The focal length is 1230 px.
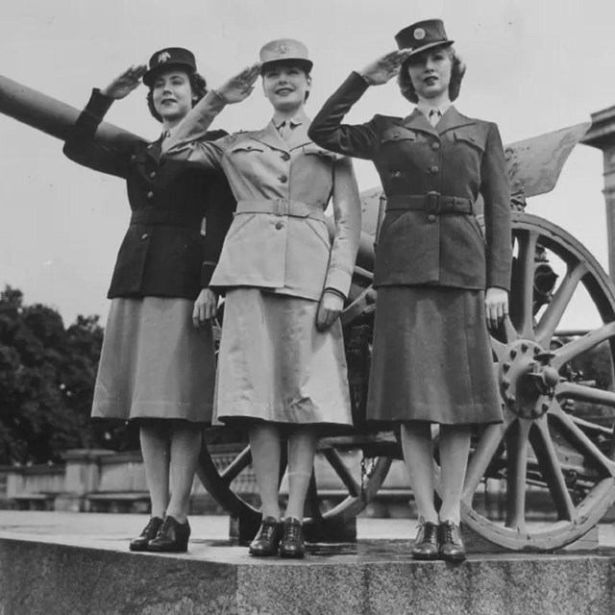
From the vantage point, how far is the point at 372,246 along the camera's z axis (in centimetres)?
632

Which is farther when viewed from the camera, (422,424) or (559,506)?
(559,506)

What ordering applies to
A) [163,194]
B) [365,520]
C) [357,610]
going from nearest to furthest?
[357,610] < [163,194] < [365,520]

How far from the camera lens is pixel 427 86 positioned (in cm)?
499

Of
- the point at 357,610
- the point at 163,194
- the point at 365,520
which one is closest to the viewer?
the point at 357,610

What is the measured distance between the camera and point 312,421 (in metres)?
4.73

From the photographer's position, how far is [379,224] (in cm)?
602

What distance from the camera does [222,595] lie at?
431 centimetres

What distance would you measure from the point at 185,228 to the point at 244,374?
2.82 feet

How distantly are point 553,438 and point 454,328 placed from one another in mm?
1902

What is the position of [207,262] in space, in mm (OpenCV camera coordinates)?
(-417, -185, 5113)

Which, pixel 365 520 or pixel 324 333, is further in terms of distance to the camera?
pixel 365 520

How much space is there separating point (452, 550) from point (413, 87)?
74.7 inches

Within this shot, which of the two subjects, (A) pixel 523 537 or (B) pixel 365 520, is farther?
(B) pixel 365 520

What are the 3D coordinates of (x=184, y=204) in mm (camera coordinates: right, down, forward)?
(-527, -444, 5301)

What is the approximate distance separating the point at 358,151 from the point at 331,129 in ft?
0.59

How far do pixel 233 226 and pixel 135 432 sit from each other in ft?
3.62

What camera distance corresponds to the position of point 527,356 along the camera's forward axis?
19.4ft

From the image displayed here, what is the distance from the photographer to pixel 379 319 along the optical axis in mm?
4906

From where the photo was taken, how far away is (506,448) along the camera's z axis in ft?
19.5

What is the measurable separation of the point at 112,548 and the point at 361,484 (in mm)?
2390

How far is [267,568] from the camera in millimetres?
4320

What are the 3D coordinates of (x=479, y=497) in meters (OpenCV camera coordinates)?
(2.27, 2.50, 16.22)
